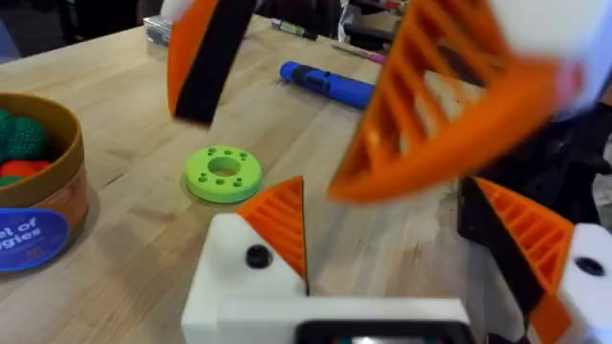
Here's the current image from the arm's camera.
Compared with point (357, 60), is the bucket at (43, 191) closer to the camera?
yes
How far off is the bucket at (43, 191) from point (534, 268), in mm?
~294 millimetres
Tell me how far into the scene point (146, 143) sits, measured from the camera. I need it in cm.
~44.3 centimetres
